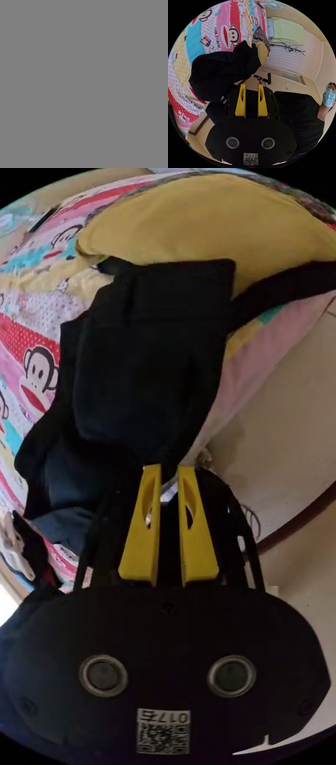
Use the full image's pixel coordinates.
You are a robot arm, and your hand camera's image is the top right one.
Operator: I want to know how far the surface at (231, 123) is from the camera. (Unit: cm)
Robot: 4.5 cm
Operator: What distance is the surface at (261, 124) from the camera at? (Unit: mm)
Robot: 45 mm
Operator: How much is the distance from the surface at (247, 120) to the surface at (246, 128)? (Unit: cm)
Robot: 0.9 cm
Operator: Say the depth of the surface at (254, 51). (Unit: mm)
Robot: 502 mm
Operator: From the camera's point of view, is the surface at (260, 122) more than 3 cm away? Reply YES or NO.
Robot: YES
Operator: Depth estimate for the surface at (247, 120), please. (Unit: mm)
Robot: 49 mm
